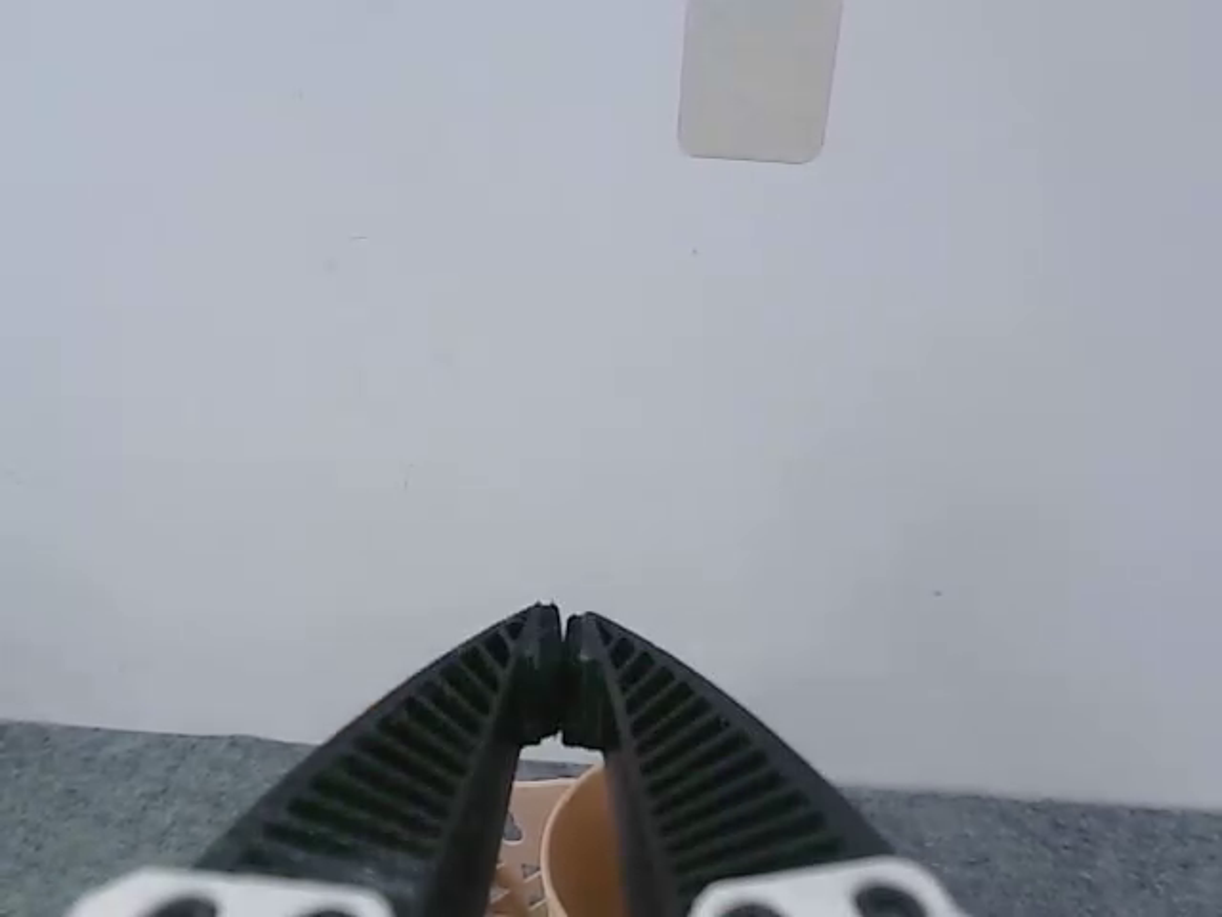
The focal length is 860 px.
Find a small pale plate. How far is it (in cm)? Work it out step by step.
Pixel: (762, 79)
Opposite edges: (682, 73), (831, 83)
Apparent size = √((831 − 682)² + (83 − 73)²) = 149 px
Real size ≈ 5.5 cm
Distance from the camera = focal length × real size / apparent size = 860 × 5.5 / 149 = 31.7 cm
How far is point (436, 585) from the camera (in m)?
0.451
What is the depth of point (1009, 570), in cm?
40.7
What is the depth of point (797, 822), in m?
0.085
